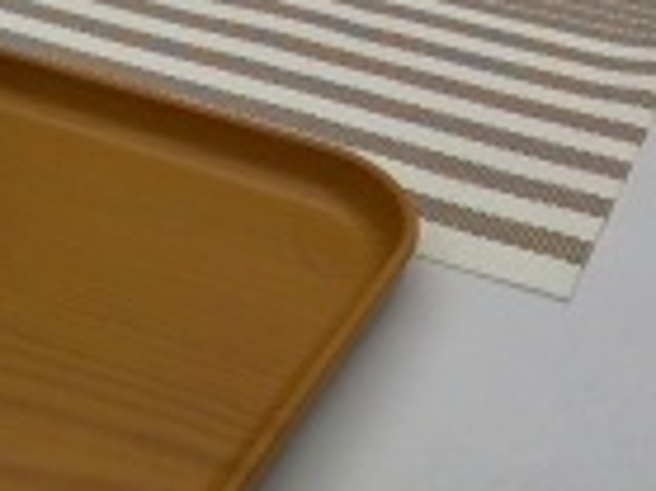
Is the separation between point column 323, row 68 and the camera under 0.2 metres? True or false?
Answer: false
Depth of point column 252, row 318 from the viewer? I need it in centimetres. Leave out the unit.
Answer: 21
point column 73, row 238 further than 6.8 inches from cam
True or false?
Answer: true
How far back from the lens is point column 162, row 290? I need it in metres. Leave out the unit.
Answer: 0.22
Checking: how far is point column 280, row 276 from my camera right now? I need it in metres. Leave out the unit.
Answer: 0.22
